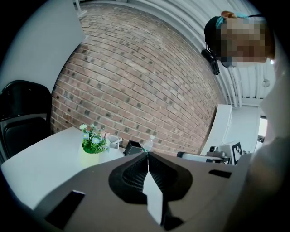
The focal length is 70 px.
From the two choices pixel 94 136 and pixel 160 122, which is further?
pixel 160 122

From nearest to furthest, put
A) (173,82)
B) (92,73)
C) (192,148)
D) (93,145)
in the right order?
(93,145) < (92,73) < (173,82) < (192,148)

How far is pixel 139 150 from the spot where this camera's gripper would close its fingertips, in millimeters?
420

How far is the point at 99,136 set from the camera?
289 millimetres

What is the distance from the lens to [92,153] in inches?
9.96

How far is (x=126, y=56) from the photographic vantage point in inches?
18.86

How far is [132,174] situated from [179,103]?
767 millimetres

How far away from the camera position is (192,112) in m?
0.781

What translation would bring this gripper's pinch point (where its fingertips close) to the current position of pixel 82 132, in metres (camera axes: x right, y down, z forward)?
(-0.303, 0.024, 0.139)

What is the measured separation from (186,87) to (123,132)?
0.842 meters

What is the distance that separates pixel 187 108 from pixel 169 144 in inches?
18.79

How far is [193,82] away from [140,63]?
2.311 feet

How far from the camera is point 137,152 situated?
1.552ft

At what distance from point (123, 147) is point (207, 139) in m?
1.340

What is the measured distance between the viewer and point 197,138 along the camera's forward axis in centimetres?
90.5

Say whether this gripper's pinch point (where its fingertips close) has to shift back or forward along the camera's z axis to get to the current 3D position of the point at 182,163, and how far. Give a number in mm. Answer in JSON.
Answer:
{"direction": "back", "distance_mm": 49}

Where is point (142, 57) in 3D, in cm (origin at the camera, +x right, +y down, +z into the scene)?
(-3.1, -54.6, 52.0)

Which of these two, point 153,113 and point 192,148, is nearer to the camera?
point 153,113

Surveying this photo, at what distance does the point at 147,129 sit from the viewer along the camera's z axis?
24.91 inches

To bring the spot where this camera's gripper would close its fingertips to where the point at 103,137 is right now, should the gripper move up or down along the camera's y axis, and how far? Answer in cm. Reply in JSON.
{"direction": "down", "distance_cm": 5.3}

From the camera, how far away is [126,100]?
1.782ft

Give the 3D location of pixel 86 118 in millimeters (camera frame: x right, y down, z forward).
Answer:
(-491, 17, 461)

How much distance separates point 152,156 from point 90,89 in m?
0.639

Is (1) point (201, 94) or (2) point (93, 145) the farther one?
(1) point (201, 94)

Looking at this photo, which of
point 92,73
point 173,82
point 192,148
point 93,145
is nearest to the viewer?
point 93,145

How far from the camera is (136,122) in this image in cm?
59.4

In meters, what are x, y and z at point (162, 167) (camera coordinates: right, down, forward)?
(0.020, 0.062, 0.069)
